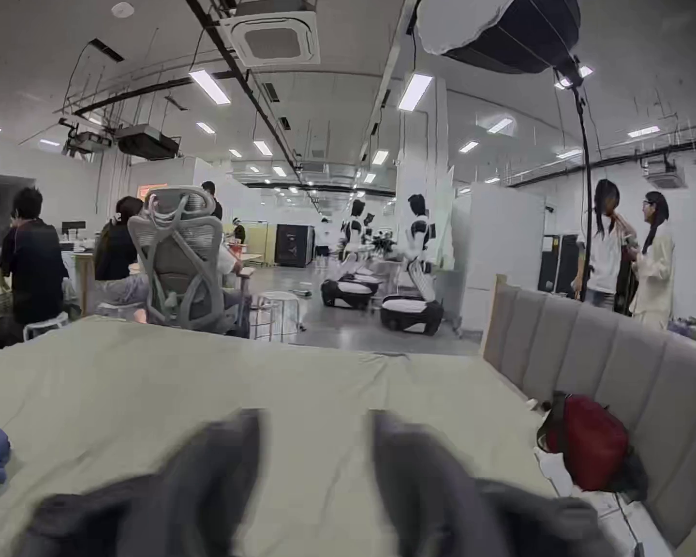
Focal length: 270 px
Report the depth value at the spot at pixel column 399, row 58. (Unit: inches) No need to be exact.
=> ~173 inches
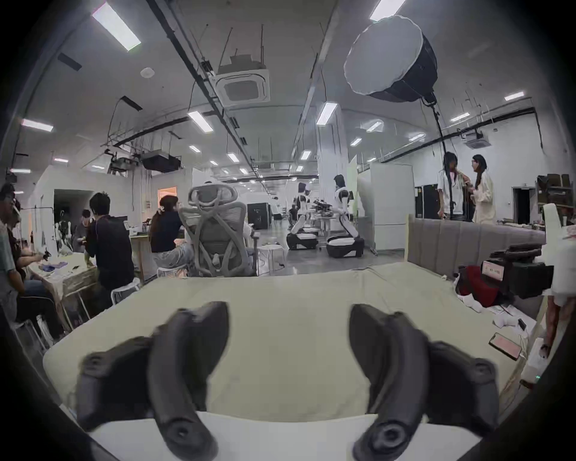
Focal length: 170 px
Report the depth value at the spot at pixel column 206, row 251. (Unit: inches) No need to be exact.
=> ~47 inches
